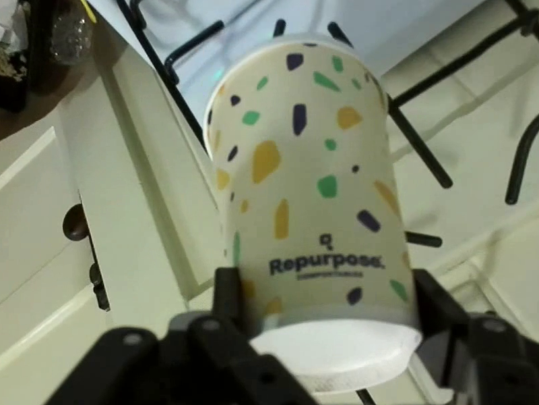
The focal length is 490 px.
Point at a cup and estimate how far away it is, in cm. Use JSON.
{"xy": [312, 182], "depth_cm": 16.0}
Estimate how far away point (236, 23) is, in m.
0.467
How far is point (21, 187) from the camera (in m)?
1.011
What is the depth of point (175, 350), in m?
0.120
